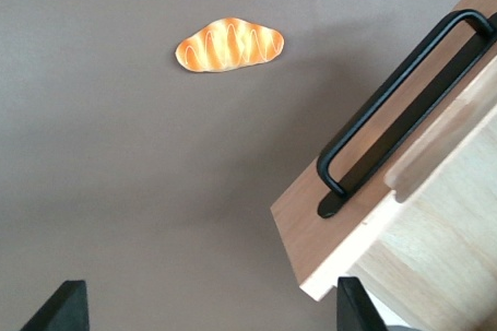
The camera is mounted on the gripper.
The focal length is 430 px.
> What's the fingertip-to-target distance if the target is the orange toy croissant? Reply in plain English.
About 40.2 cm from the orange toy croissant.
